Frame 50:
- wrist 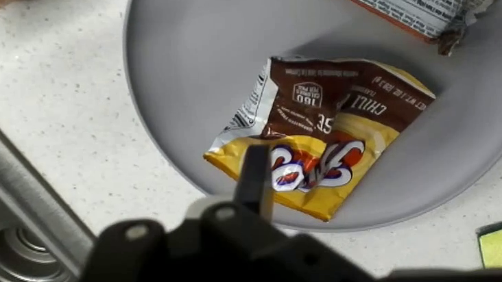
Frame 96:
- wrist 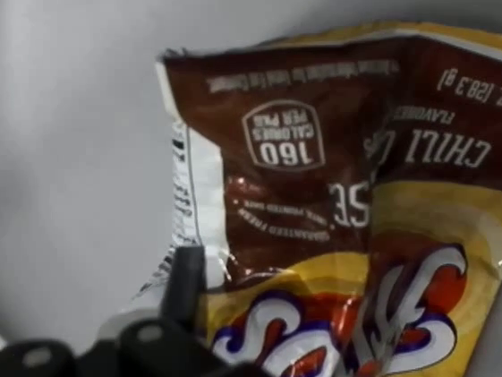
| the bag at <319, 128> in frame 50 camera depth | 30.4 centimeters |
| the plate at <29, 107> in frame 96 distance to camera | 19.7 centimeters |
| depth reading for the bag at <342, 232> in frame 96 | 16.4 centimeters |
